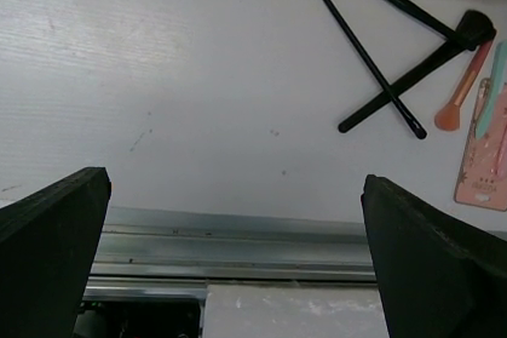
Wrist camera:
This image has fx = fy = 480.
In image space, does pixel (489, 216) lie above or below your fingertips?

below

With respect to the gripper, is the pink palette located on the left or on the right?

right

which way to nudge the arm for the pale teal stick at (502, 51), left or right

right

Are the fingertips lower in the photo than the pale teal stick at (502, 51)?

yes

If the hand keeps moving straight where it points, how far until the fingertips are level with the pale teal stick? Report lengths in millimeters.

296

